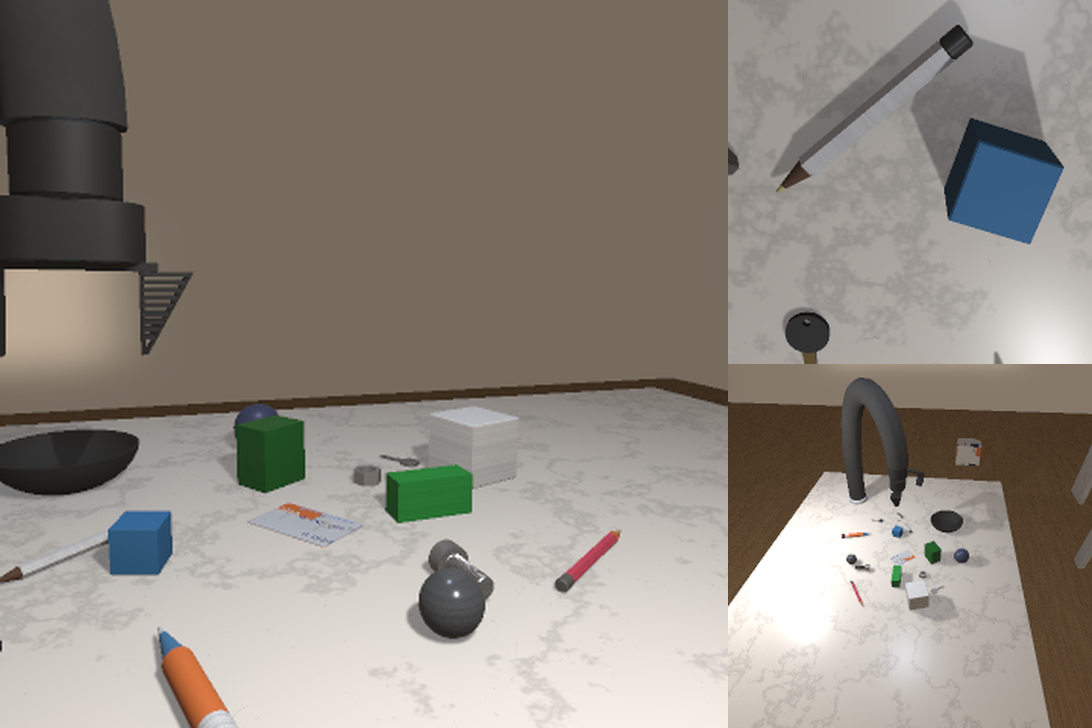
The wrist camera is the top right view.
What's the range from the camera to the pencil at 879,105?
A) 47 cm
B) 23 cm
-> B
closer one? the key at 809,346 / the cube at 1001,181
A) the cube
B) the key
-> A
What's the distance from my viewpoint to the spot at pixel 1035,280?
A) 27 cm
B) 13 cm
C) 56 cm
-> A
Is it more than 30 cm from the camera to the spot at pixel 1035,95?
A) Yes
B) No
-> B
camera to the spot at pixel 1016,126 distance pls
A) 25 cm
B) 45 cm
-> A
How far away from the viewer does the spot at pixel 1046,363 sit?
A) 29 cm
B) 15 cm
-> A
What distance separates the spot at pixel 730,89 from the camera?
A) 24 cm
B) 38 cm
-> A
